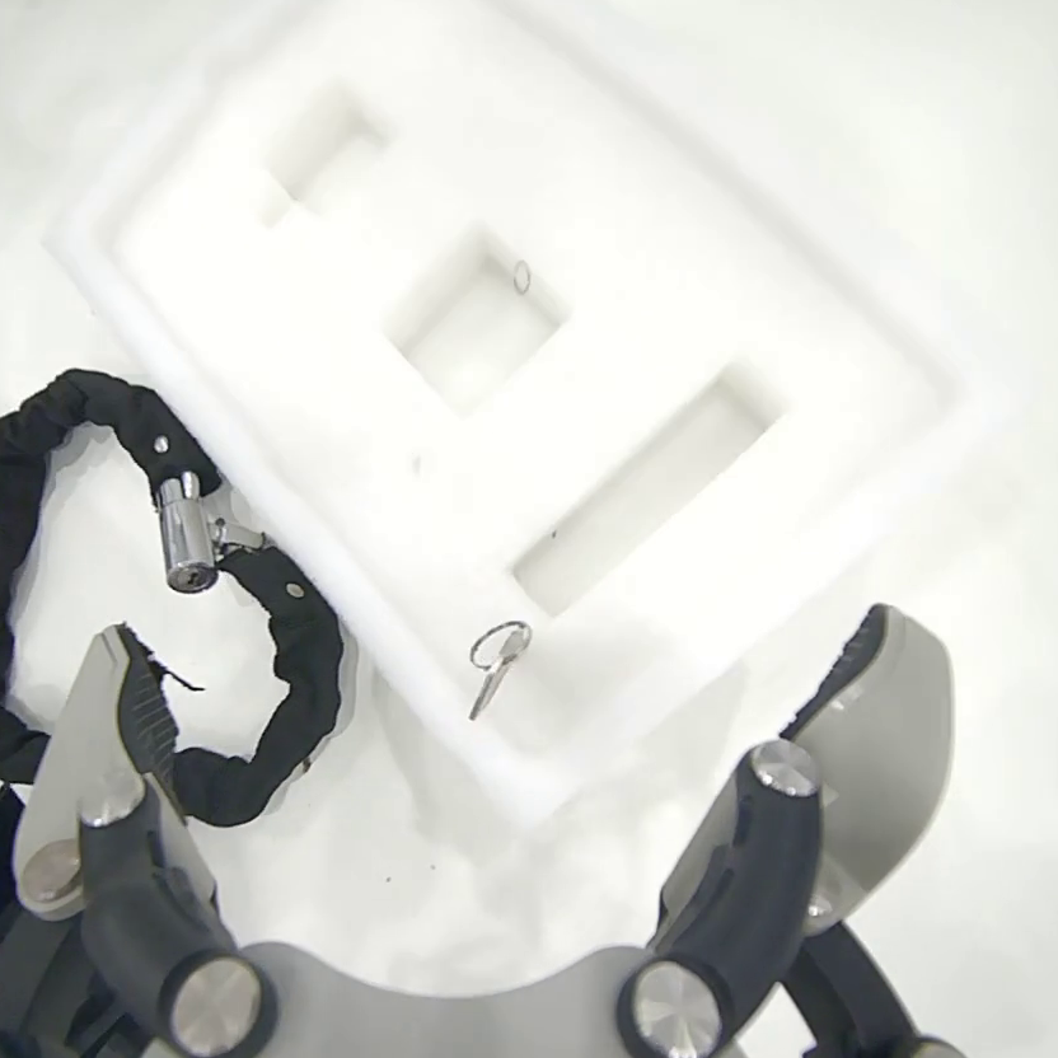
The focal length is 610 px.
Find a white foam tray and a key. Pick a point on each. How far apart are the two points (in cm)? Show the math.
White foam tray: pixel (508, 342), depth ≈ 21.0 cm
Key: pixel (519, 631), depth ≈ 20.3 cm
Gap in the image plane ≈ 10.0 cm
Depth gap = 21.0 − 20.3 = 0.7 cm
Straight-line distance = √(gap in the image plane² + depth gap²) = √(10.0² + 0.7²) = 10.0 cm
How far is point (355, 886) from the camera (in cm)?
25.8
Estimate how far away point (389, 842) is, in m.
0.255
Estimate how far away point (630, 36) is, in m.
0.195
